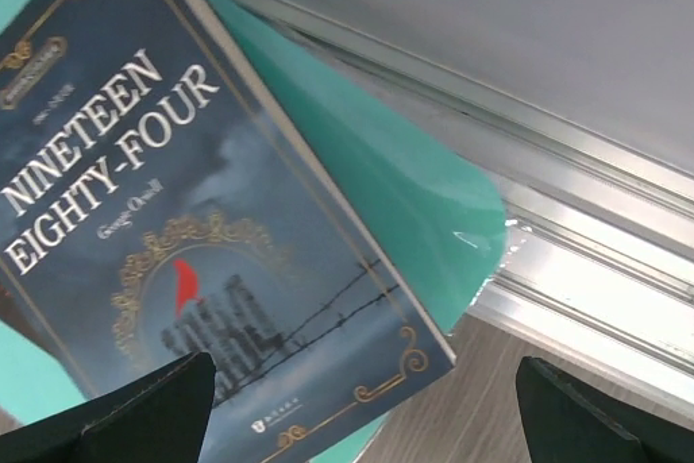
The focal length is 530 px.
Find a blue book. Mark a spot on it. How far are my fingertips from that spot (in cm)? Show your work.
Where the fingertips would meet: pixel (362, 369), depth ≈ 14.9 cm
Blue book: pixel (141, 192), depth ≈ 20.9 cm
Forward = object depth − fingertip depth = 20.9 − 14.9 = 6.0 cm
Right of the fingertips ≈ -8.9 cm
Down from the fingertips ≈ -6.3 cm
Distance = √(forward² + right² + down²) = √(6.0² + (-8.9)² + (-6.3)²) = 12.4 cm
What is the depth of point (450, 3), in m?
0.227
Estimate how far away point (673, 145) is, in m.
0.225
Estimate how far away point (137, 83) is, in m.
0.200
